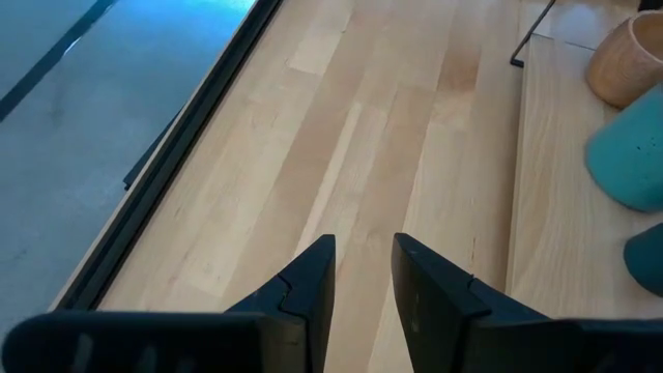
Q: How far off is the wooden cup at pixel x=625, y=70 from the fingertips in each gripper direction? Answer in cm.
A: Right: 28.3 cm, up: 5.4 cm and forward: 26.2 cm.
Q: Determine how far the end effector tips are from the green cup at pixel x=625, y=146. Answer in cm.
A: 31.0 cm.
